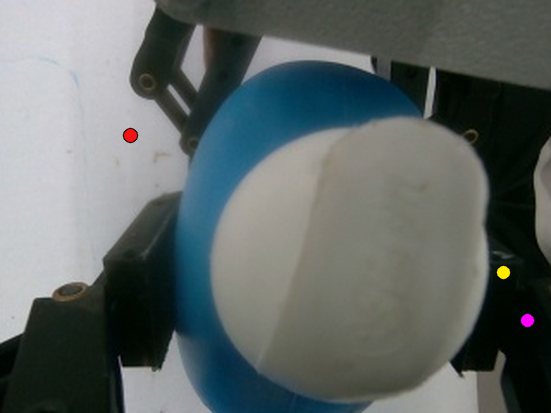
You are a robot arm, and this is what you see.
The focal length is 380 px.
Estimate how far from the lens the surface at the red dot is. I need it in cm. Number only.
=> 28.8
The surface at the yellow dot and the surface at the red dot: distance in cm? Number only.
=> 27.5
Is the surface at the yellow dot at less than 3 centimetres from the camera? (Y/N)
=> N.
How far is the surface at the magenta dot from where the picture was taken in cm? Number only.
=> 7.3
